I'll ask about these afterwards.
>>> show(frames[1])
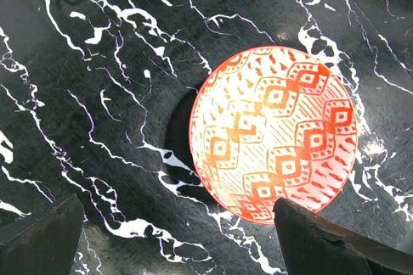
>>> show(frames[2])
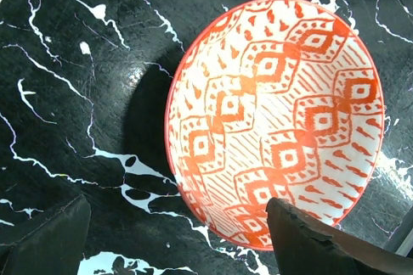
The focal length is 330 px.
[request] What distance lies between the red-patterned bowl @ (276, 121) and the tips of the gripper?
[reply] Around 3.6 inches.
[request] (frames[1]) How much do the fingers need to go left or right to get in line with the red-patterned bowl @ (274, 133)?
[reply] Right by 2.9 inches.
